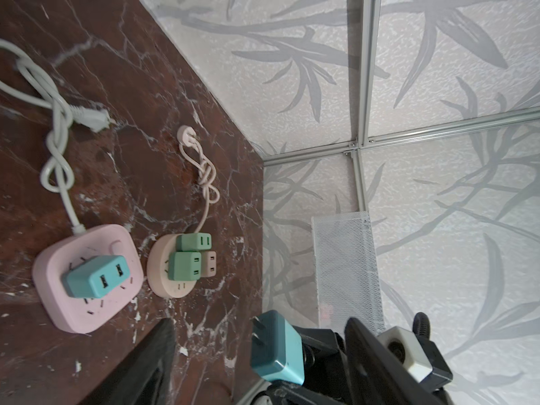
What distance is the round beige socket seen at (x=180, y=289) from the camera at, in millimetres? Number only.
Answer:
382
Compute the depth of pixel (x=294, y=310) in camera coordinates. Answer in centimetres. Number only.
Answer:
81
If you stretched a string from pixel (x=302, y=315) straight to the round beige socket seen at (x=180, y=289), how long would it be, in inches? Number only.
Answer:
21
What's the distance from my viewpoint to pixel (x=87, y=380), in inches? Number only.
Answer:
10
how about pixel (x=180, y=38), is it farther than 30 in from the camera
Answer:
no
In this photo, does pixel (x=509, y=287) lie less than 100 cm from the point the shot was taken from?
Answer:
yes
